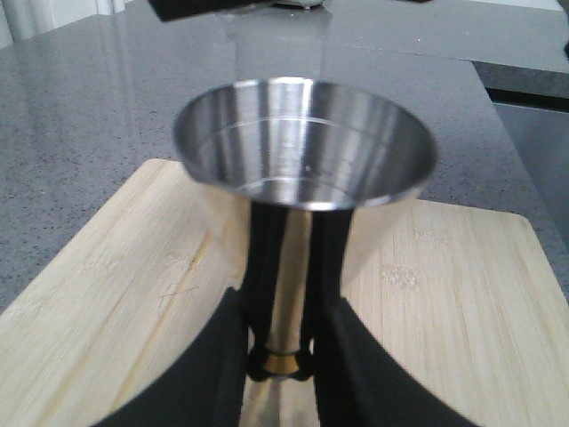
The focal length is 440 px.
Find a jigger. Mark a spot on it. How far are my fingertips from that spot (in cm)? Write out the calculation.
Where the fingertips would meet: pixel (283, 320), depth: about 11.6 cm
Jigger: pixel (305, 166), depth: about 11.2 cm
Ahead = object depth - fingertip depth = 11.2 - 11.6 = -0.4 cm
Right of the fingertips: about 0.6 cm
Down from the fingertips: about -4.0 cm
Straight-line distance = sqrt(ahead^2 + right^2 + down^2) = sqrt((-0.4)^2 + 0.6^2 + (-4.0)^2) = 4.1 cm
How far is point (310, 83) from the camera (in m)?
0.10
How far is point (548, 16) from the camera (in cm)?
106.5
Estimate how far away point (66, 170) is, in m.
0.35
